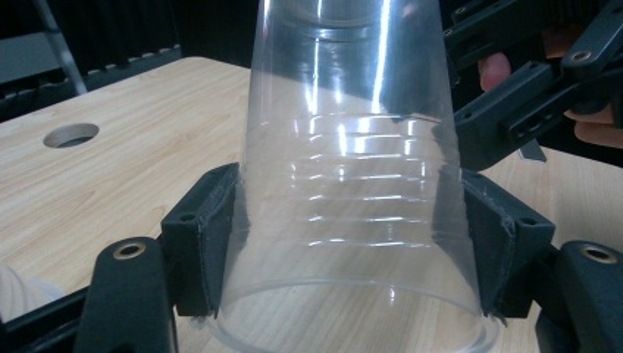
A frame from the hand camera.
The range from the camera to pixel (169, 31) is 2271 mm.
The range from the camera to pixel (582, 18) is 143 mm.
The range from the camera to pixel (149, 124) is 352 mm.
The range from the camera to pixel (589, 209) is 264 mm.
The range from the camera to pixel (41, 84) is 1693 mm.
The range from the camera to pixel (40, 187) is 265 mm.
